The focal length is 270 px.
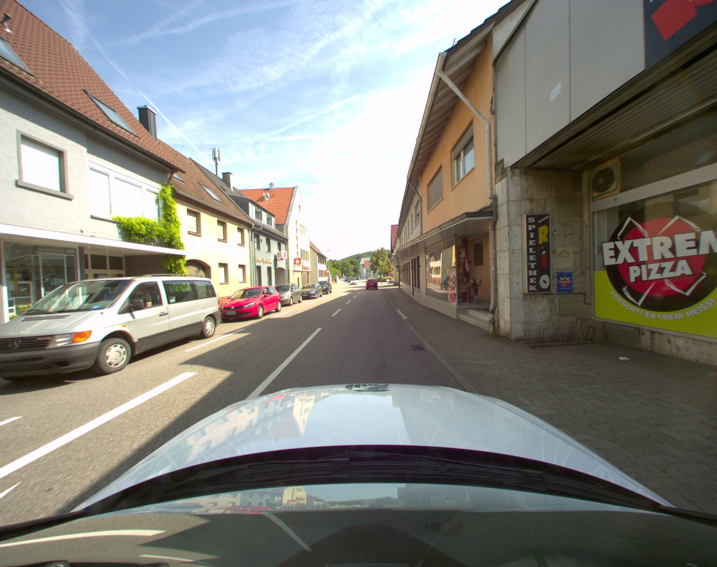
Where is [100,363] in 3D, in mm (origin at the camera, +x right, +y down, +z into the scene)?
(-4627, 1419, 4716)

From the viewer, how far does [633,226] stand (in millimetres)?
4468

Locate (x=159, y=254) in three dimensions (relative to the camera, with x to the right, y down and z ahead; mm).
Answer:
(-9276, -1239, 12208)

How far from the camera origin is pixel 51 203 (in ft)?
26.0

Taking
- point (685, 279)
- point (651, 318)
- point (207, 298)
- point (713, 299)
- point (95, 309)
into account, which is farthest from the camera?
point (207, 298)

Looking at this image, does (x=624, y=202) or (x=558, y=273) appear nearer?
(x=624, y=202)

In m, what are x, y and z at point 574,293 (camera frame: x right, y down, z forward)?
(4.57, 0.24, 5.82)

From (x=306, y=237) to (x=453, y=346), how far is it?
121 feet

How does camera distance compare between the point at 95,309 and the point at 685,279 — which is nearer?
the point at 685,279

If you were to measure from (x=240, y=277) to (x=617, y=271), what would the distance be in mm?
20304

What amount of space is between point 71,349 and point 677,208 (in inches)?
381

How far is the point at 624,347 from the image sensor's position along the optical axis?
15.1 feet

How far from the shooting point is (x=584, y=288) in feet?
18.2

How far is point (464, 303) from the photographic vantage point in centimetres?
949

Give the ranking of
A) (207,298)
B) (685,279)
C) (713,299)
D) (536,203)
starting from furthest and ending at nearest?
(207,298) → (536,203) → (685,279) → (713,299)

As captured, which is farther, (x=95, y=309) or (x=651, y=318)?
(x=95, y=309)

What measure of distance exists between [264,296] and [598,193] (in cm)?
1249

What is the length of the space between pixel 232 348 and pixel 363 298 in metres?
17.0

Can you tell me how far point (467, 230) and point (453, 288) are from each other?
244cm

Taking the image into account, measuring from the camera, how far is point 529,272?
5.99 metres

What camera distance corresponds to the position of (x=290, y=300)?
18.3 meters

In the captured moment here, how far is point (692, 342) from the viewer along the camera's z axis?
376cm

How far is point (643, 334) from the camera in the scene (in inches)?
173
